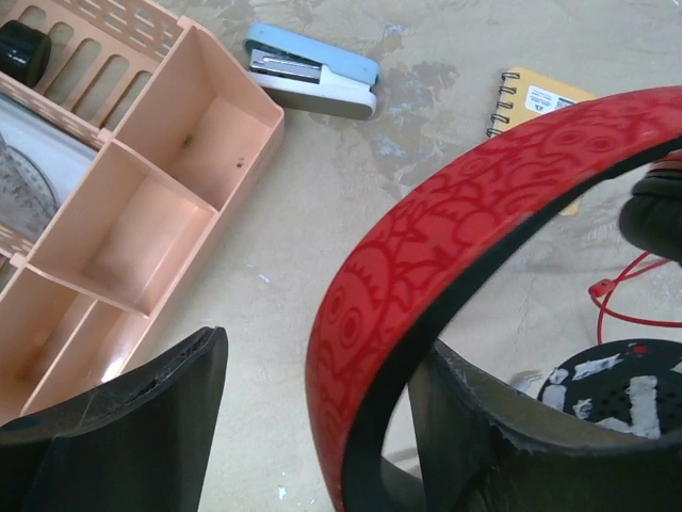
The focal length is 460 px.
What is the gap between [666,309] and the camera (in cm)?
36.7

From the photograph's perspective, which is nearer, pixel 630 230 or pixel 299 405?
pixel 630 230

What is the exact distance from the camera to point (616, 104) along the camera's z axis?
0.343 ft

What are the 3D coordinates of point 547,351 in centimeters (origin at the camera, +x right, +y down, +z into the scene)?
(15.9, 7.4, 35.2)

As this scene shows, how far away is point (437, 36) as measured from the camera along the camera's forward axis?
37.6cm

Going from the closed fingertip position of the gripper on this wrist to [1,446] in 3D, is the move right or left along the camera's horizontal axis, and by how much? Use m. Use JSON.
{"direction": "left", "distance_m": 0.026}

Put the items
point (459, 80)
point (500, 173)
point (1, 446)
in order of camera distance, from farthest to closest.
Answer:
point (459, 80)
point (500, 173)
point (1, 446)

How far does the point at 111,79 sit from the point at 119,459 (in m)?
0.344

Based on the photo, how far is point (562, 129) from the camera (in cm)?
10.4

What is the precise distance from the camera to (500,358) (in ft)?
1.140

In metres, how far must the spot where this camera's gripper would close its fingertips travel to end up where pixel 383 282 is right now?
0.051

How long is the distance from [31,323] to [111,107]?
0.165 metres

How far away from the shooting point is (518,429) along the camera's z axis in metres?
0.076

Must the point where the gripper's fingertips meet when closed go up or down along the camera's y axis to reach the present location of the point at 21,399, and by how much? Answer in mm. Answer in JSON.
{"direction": "down", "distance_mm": 58}

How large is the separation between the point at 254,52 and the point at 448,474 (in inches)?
12.74

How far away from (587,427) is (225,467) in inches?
11.59

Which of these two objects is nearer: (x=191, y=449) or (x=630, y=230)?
(x=191, y=449)

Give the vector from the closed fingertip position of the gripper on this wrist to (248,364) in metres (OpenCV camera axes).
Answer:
(-0.058, 0.051, 0.180)

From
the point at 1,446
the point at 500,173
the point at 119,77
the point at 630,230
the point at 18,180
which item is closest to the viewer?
the point at 1,446

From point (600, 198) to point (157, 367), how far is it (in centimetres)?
37.7

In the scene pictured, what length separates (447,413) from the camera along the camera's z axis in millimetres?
93

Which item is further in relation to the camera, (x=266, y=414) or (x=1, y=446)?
(x=266, y=414)

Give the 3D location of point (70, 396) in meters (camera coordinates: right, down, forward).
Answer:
(-0.173, 0.090, 0.289)

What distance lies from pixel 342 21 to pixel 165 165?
0.598ft

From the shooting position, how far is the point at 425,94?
14.51 inches

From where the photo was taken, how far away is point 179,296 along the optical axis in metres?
0.311

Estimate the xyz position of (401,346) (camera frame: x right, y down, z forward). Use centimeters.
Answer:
(1.3, 1.9, 9.6)
